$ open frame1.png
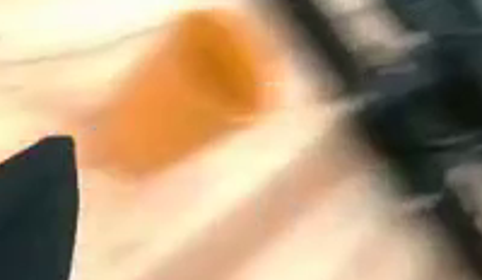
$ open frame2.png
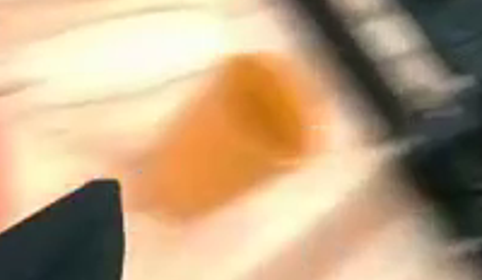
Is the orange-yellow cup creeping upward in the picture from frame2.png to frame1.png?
yes
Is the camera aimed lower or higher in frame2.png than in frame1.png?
higher
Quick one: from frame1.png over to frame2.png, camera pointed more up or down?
up
